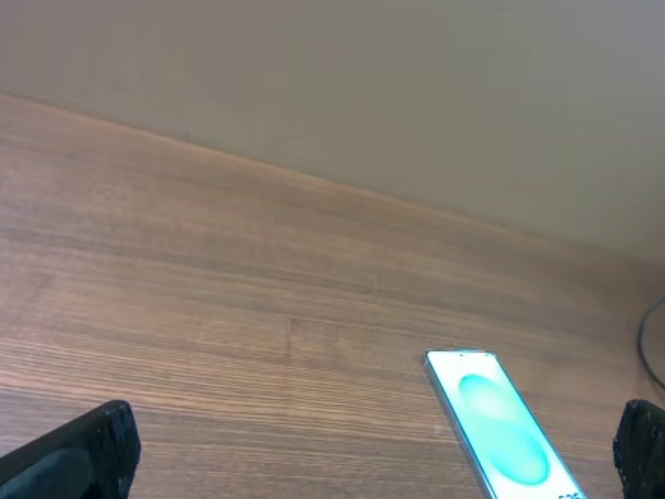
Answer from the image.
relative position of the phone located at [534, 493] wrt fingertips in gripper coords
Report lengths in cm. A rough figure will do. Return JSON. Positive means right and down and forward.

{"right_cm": 10, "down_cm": 20, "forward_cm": 14}

